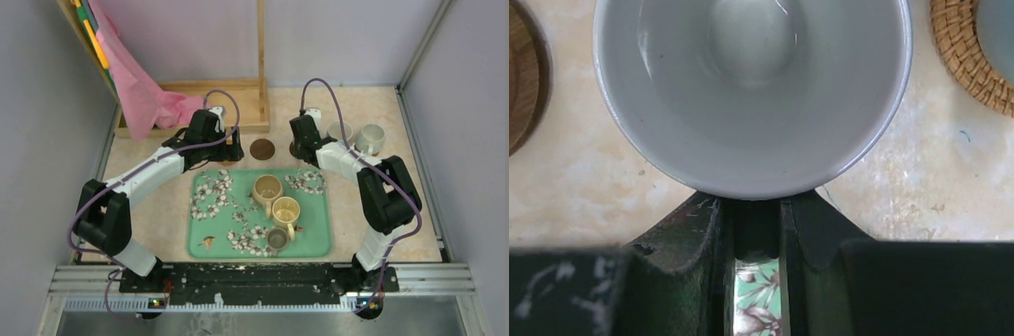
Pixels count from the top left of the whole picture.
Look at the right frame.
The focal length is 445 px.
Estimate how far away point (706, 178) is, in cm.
10.4
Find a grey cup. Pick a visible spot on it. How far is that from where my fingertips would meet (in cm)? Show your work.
Where the fingertips would meet: at (762, 174), depth ≈ 14.9 cm
Grey cup: at (751, 32), depth ≈ 13.6 cm
Ahead = object depth - fingertip depth = 13.6 - 14.9 = -1.3 cm
Right of the fingertips ≈ -0.3 cm
Down from the fingertips ≈ -4.5 cm
Straight-line distance = sqrt(ahead^2 + right^2 + down^2) = sqrt((-1.3)^2 + (-0.3)^2 + (-4.5)^2) = 4.7 cm
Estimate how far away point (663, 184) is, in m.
0.199
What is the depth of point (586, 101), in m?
0.195
